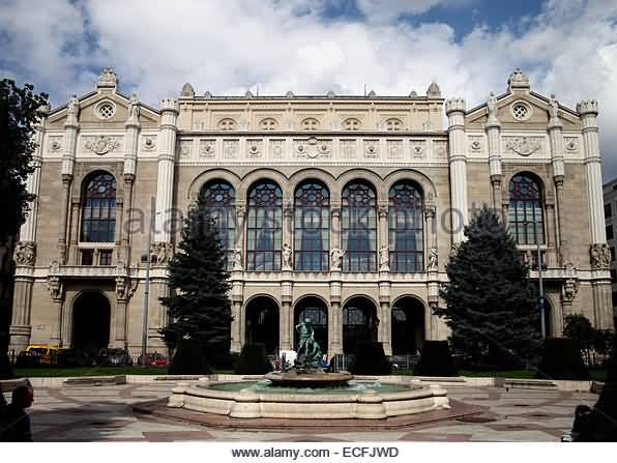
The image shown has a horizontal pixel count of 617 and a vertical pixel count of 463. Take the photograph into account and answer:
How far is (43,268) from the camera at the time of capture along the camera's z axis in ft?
153

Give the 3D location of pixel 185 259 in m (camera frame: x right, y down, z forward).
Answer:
(-8.30, 1.89, 37.78)

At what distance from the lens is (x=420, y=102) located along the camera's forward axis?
5753 centimetres

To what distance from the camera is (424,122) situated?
185 feet

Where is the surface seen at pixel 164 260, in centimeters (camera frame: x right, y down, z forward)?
(-1197, 240, 4626)

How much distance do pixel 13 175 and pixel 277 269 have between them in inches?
1293

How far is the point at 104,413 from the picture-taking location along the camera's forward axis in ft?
50.1

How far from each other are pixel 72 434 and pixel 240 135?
40.6 metres

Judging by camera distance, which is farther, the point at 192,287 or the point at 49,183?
the point at 49,183

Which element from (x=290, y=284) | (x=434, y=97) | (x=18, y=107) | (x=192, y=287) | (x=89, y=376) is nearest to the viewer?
(x=18, y=107)

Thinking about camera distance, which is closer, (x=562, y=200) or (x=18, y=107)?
(x=18, y=107)

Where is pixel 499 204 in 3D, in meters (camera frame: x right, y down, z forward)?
(16.36, -2.31, 47.48)

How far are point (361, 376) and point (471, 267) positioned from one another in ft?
41.0

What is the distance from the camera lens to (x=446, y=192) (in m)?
48.6

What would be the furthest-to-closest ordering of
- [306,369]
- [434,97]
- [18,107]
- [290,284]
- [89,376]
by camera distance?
[434,97] → [290,284] → [89,376] → [306,369] → [18,107]

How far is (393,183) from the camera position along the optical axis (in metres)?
49.2

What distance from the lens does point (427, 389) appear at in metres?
15.6

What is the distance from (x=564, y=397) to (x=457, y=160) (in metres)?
29.2

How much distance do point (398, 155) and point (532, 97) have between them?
13378 mm

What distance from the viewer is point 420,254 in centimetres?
4849

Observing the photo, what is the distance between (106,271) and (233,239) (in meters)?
10.8

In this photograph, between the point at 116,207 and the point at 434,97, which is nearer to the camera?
the point at 116,207

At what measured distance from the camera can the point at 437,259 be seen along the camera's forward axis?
46632 millimetres
